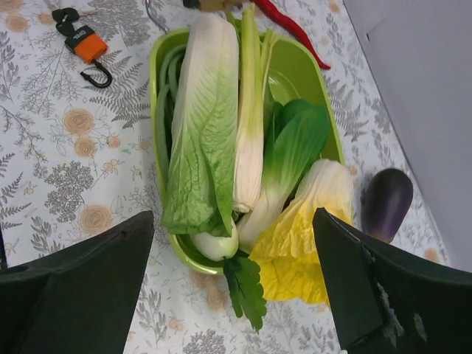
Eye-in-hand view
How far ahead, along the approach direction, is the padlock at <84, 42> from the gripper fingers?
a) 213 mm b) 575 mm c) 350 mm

c) 350 mm

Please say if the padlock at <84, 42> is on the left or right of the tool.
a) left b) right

a) left

